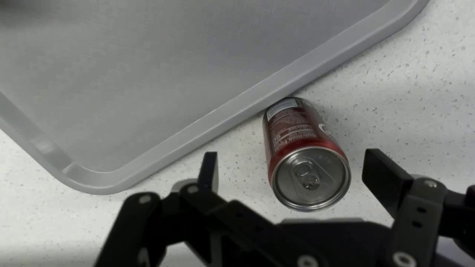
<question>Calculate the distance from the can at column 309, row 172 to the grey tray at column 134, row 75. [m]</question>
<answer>Close to 0.184 metres.</answer>
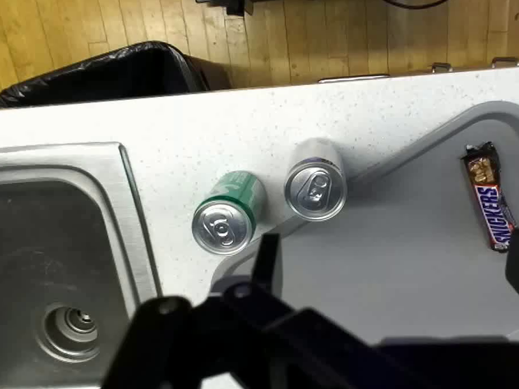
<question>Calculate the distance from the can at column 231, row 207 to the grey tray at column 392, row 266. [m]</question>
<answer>Close to 0.223 metres.</answer>
